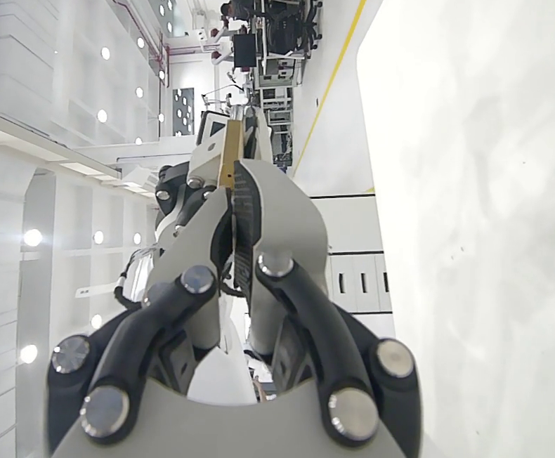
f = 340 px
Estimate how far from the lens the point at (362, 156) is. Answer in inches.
102.2 inches
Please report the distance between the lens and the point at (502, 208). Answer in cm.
30.4 centimetres
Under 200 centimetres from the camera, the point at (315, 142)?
no
